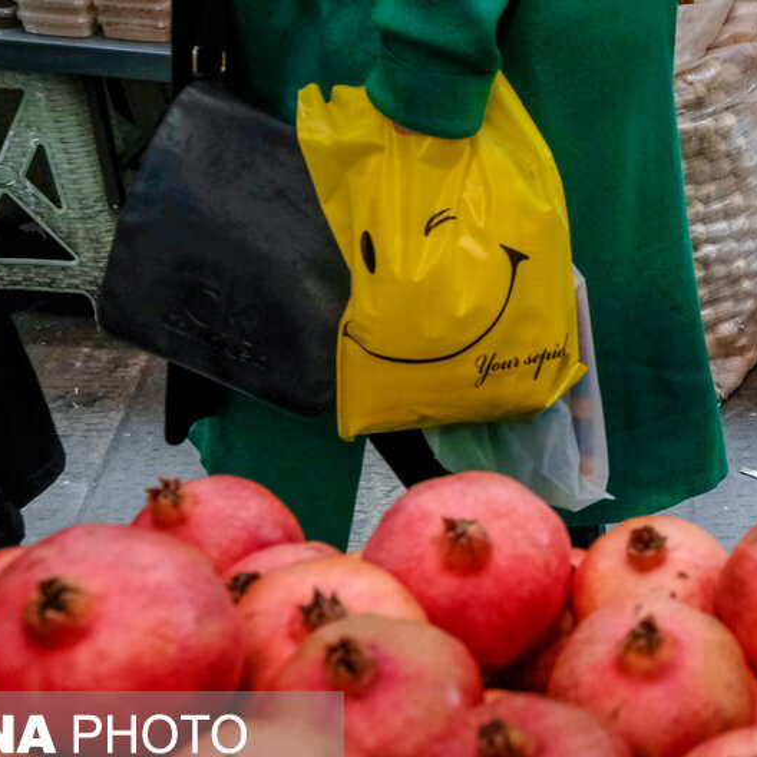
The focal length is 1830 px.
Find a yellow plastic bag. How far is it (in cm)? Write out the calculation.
Pixel: (443, 264)
Opposite edges: (363, 89), (486, 419)
Size in pixels = √((486 − 363)² + (419 − 89)²) = 352 px
Real size ≈ 32.9 cm
Depth = focal length × real size ÷ size in pixels = 1830 × 32.9 ÷ 352 = 171.0 cm
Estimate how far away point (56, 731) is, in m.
1.300
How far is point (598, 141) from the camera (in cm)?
180.2
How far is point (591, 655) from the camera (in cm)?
137.2
